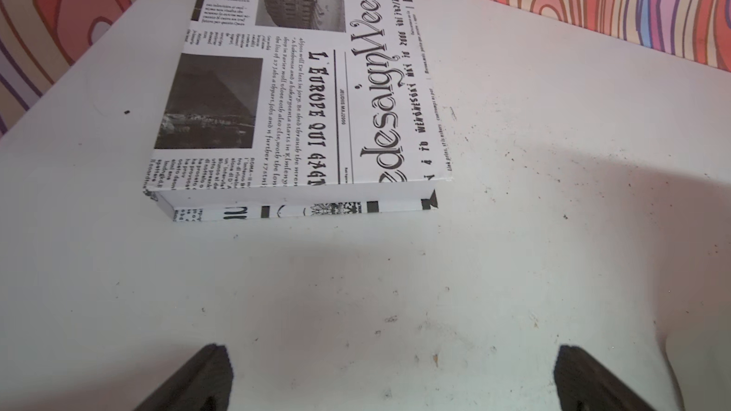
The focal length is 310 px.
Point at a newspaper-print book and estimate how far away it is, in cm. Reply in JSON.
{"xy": [299, 75], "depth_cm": 22.7}
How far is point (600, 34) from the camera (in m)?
0.430
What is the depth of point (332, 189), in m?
0.193
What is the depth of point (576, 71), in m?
0.375
